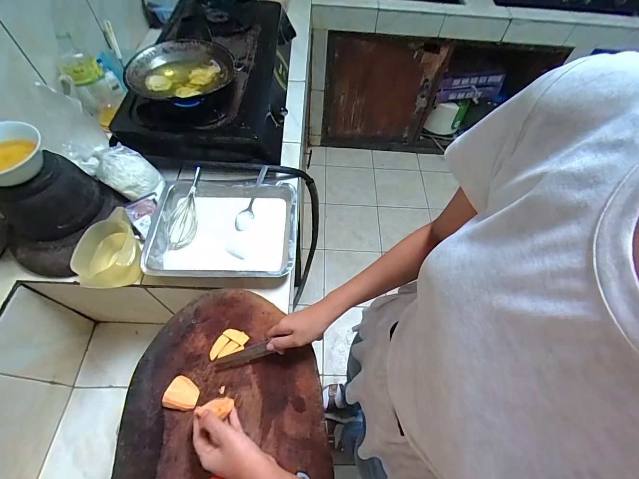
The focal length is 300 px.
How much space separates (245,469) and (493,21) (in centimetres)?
183.8

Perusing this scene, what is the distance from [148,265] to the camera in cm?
59.1

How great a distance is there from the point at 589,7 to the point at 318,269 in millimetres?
1693

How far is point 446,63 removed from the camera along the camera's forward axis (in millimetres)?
1517

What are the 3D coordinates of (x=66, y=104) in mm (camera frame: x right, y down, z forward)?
(-510, -273, 615)

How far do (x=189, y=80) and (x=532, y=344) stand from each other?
31.82 inches

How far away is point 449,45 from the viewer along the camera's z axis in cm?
142.5

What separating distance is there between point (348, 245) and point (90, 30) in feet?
4.038

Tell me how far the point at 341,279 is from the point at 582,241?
4.343 feet

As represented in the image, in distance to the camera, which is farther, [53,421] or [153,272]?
[53,421]

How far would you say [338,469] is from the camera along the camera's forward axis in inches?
42.51

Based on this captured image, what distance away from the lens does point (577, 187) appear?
183mm

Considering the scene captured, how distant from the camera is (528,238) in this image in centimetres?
20.2

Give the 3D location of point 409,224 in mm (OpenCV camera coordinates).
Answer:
(493, -83, 1662)

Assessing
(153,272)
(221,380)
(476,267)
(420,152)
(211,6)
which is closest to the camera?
(476,267)

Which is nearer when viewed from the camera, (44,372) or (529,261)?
(529,261)

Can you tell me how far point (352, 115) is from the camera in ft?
5.837

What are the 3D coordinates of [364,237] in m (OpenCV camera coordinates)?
(0.234, -0.009, 1.599)

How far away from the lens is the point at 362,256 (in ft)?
5.058

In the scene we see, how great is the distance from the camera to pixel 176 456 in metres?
0.452

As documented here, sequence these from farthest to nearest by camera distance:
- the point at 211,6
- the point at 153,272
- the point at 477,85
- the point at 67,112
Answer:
the point at 477,85, the point at 211,6, the point at 67,112, the point at 153,272

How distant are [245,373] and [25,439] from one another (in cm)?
52.1

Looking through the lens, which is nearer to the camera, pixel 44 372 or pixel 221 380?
pixel 221 380
